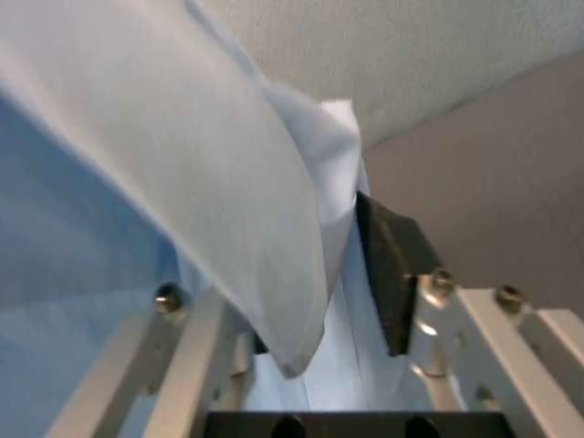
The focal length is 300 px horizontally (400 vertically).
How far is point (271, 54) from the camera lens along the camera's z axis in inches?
14.03

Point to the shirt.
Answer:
[182,164]
